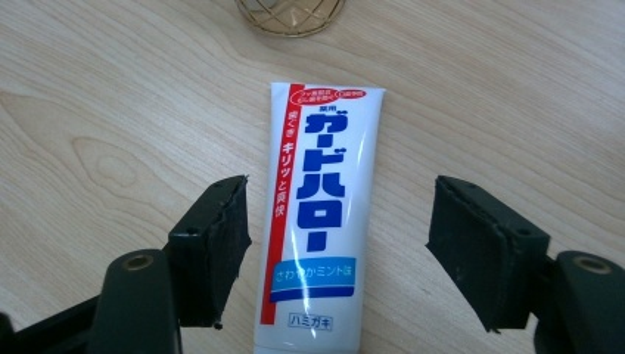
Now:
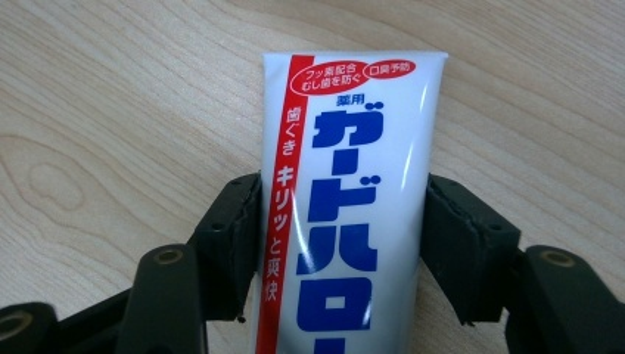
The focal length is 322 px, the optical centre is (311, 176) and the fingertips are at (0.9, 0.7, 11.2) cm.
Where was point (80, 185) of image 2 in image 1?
[134, 169]
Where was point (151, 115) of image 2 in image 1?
[187, 124]
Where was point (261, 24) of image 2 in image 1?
[263, 69]
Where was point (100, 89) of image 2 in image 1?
[152, 108]
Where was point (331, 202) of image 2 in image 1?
[317, 161]
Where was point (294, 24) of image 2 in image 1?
[285, 69]
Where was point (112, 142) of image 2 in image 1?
[159, 141]
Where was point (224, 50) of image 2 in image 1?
[239, 85]
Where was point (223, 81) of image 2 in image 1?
[238, 104]
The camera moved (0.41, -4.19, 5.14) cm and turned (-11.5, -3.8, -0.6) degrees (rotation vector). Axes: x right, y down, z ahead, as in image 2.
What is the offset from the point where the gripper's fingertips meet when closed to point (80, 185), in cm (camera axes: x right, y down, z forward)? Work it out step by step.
Same point in image 1: (134, 169)
Lens distortion: small
Without the rotation = (134, 169) rotated by (11.5, 3.8, 0.6) degrees = (157, 103)
Disparity in y = 103 − 185 = -82 px
Pixels from centre = 103 − 176 = -73 px
Depth = (focal length × move down − pixels from centre × move ahead) ÷ disparity = (322 × (-4.19) − (-73) × 5.14) ÷ (-82) = (-1349.18 − (-375.22)) ÷ (-82) = -973.96 ÷ (-82) = 11.9 cm
Right of the camera ≈ -8.7 cm
Down from the camera ≈ 0.3 cm
From the fingertips = (right, down, depth) − fingertips = (-8.7, 0.3, 11.9) − (0.9, 0.7, 11.2) = (-9.6, -0.4, 0.7) cm
If I closed now, would that point be between the fingertips? no
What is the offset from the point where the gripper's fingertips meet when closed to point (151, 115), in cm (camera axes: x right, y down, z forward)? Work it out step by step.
Same point in image 1: (187, 124)
Lens distortion: small
Without the rotation = (187, 124) rotated by (11.5, 3.8, 0.6) degrees = (206, 55)
Disparity in y = 55 − 115 = -60 px
Pixels from centre = 55 − 176 = -121 px
Depth = (focal length × move down − pixels from centre × move ahead) ÷ disparity = (322 × (-4.19) − (-121) × 5.14) ÷ (-60) = (-1349.18 − (-621.94)) ÷ (-60) = -727.24 ÷ (-60) = 12.1 cm
Right of the camera = (x − centre x) × depth ÷ focal length = (151 − 311) × 12.1 ÷ 322 = -6.0 cm
Down from the camera = (y − centre y) × depth ÷ focal length = (115 − 176) × 12.1 ÷ 322 = -2.3 cm
From the fingertips = (right, down, depth) − fingertips = (-6.0, -2.3, 12.1) − (0.9, 0.7, 11.2) = (-6.9, -3.0, 0.9) cm
If I closed now, would that point be between the fingertips? no
